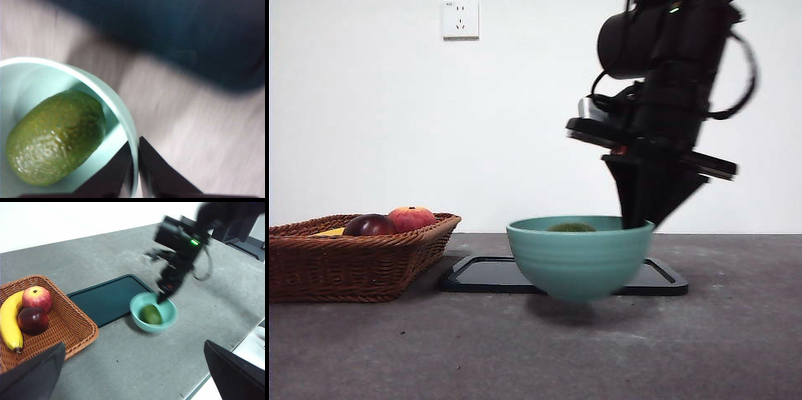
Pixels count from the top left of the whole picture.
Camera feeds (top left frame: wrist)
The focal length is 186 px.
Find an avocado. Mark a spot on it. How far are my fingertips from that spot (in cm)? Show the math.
Where the fingertips would meet: at (137, 142), depth ≈ 12.3 cm
Avocado: at (53, 136), depth ≈ 11.1 cm
Ahead = object depth - fingertip depth = 11.1 - 12.3 = -1.2 cm
Right of the fingertips ≈ -5.0 cm
Down from the fingertips ≈ -0.7 cm
Distance = √(ahead² + right² + down²) = √((-1.2)² + (-5.0)² + (-0.7)²) = 5.2 cm
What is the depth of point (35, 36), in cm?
17.7
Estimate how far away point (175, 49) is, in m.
0.153
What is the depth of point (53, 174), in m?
0.116
